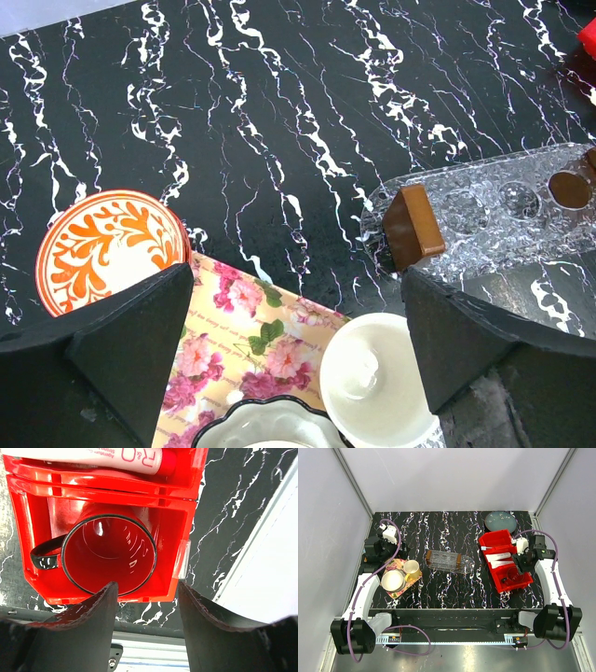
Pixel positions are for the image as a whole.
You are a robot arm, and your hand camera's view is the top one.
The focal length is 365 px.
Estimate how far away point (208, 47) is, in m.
0.440
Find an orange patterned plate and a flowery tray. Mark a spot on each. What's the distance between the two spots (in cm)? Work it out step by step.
Orange patterned plate: at (113, 248), depth ≈ 32.5 cm
Flowery tray: at (232, 326), depth ≈ 33.2 cm
Difference in the image plane ≈ 12.9 cm
Depth difference = 33.2 - 32.5 = 0.7 cm
Straight-line distance = √(difference in the image plane² + depth difference²) = √(12.9² + 0.7²) = 12.9 cm
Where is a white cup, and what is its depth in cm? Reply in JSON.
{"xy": [382, 378], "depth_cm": 27.5}
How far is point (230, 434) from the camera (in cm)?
26.7
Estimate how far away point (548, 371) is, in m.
0.063
